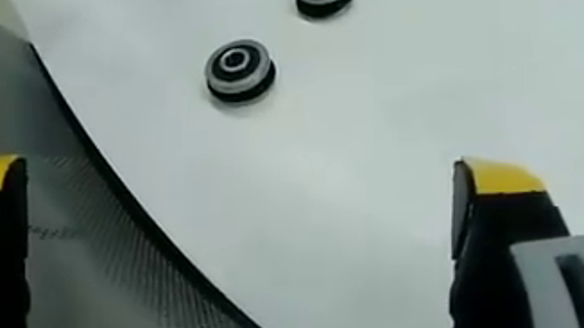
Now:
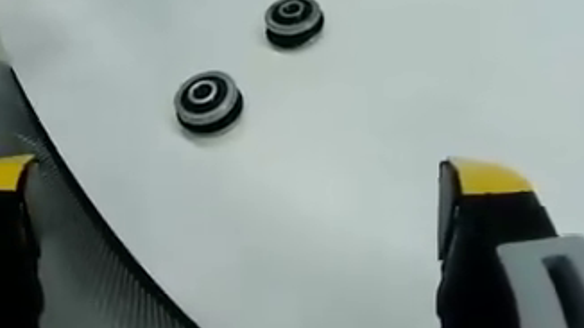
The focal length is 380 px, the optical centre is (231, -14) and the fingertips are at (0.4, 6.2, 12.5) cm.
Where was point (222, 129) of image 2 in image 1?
[253, 98]
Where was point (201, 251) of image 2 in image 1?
[233, 227]
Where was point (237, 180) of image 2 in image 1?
[267, 153]
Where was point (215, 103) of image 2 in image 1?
[247, 71]
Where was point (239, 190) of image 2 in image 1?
[272, 162]
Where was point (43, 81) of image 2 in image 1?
[65, 57]
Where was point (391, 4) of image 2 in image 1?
out of view
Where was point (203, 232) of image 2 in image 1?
[235, 206]
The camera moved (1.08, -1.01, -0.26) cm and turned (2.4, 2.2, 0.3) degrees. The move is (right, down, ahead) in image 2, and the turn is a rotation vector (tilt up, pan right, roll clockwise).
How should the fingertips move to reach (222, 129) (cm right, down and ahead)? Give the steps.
Match in image 1: (253, 98)
Lens distortion: too large to triangulate
Estimated depth ≈ 22.5 cm
Right of the camera ≈ -0.6 cm
Down from the camera ≈ 8.9 cm
From the fingertips = (right, down, depth) - fingertips = (-0.6, 8.9, 22.5) - (0.4, 6.2, 12.5) = (-1.0, 2.7, 10.0) cm
If I closed now, would that point be between the fingertips? no
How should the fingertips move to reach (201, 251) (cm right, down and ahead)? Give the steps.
Match in image 1: (233, 227)
Lens distortion: too large to triangulate
Estimated depth ≈ 16.0 cm
Right of the camera ≈ -1.5 cm
Down from the camera ≈ 13.6 cm
From the fingertips = (right, down, depth) - fingertips = (-1.5, 13.6, 16.0) - (0.4, 6.2, 12.5) = (-1.9, 7.4, 3.5) cm
If I closed now, would that point be between the fingertips? no
